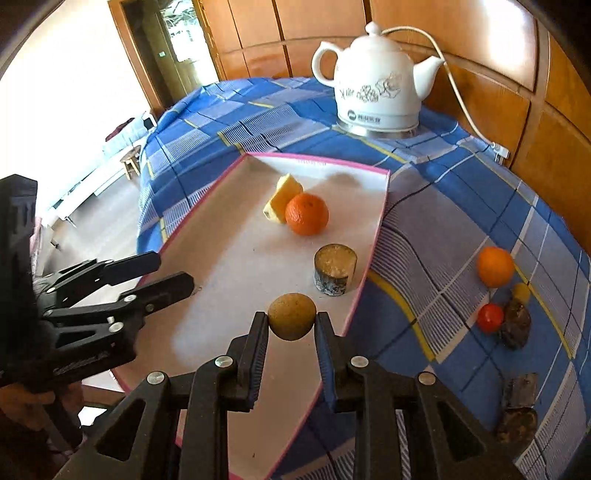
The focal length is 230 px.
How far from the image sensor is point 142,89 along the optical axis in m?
1.515

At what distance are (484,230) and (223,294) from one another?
0.289 metres

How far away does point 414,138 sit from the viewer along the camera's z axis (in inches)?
11.71

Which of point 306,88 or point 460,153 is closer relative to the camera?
point 460,153

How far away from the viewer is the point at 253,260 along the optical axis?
212 millimetres

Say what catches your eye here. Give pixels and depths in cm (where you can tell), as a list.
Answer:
- short cylinder chunk (335, 270): 16.3 cm
- small round tan fruit (292, 316): 11.2 cm
- small yellow fruit (522, 292)

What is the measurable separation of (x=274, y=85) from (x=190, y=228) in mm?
635

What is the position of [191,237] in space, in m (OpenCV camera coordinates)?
(-0.110, -0.023, 0.237)

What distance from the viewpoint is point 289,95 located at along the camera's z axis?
1.646 ft

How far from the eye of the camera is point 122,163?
1455mm

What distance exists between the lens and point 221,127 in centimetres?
44.5

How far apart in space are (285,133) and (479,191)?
321 millimetres

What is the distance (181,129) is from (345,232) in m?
0.591

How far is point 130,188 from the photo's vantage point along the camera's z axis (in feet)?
5.041

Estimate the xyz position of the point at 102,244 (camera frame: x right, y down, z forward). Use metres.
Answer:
(-1.365, -0.101, 1.233)

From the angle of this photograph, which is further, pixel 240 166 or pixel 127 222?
pixel 127 222

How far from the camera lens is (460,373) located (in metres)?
0.126

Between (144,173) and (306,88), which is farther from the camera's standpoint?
(306,88)
